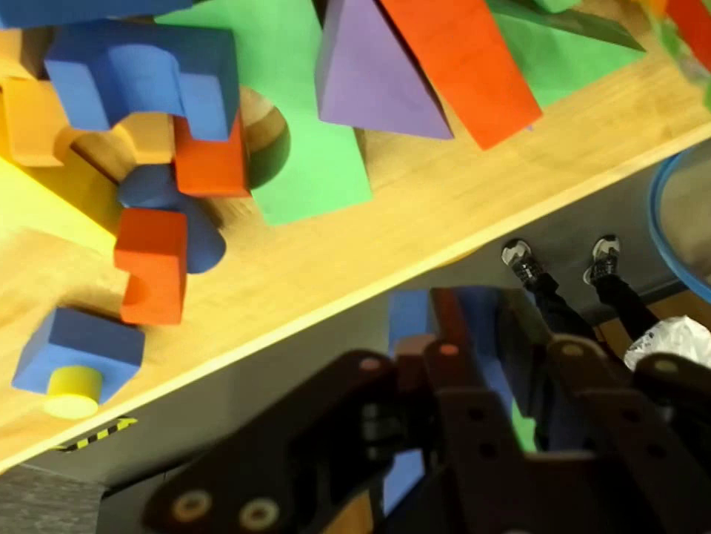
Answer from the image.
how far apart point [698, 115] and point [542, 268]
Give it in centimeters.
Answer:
162.1 cm
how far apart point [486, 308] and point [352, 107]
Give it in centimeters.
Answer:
14.1 cm
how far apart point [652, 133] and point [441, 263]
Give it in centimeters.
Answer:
19.1 cm
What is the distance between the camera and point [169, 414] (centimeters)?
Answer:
248.1 cm
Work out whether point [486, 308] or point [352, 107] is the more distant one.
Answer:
Point [352, 107]
